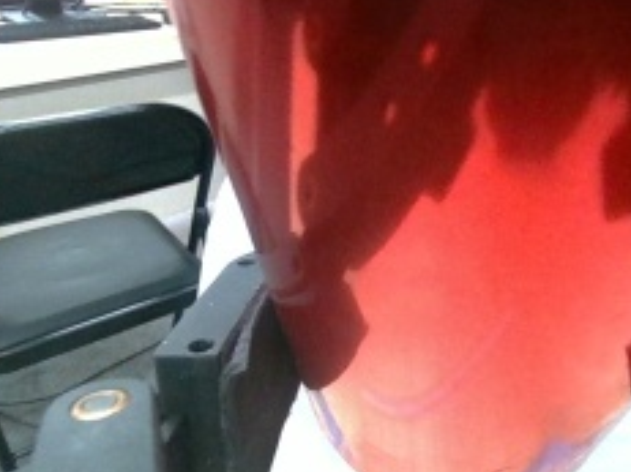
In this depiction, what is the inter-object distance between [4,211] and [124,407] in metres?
0.983

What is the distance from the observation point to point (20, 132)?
0.854 m

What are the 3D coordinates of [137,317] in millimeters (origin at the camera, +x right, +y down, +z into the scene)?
(-312, 148, 1122)

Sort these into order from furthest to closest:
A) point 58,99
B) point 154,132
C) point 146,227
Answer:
point 58,99
point 146,227
point 154,132

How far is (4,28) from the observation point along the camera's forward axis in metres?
1.562

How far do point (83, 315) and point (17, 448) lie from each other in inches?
18.58

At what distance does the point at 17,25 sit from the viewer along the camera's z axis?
1590mm

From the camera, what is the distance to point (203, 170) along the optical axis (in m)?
1.118

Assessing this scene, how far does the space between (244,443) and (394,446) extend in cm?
2.1

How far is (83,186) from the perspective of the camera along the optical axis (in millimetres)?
992

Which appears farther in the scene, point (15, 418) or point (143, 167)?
point (15, 418)

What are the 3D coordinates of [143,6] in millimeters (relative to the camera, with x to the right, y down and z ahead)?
(-493, -673, 1848)

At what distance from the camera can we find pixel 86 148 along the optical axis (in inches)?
36.71

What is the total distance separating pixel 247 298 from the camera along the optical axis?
8.5 centimetres

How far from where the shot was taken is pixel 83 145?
3.043ft

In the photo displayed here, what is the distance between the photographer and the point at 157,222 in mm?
1367

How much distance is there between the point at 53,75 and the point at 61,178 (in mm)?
606

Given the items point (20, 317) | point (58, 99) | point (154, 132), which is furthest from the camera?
point (58, 99)

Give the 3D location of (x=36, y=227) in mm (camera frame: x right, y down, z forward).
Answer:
(-576, -16, 1348)

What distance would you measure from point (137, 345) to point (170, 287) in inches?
22.81

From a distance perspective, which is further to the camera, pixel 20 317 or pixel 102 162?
pixel 20 317

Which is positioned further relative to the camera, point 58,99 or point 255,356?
point 58,99

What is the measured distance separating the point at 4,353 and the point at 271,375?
105.9 cm
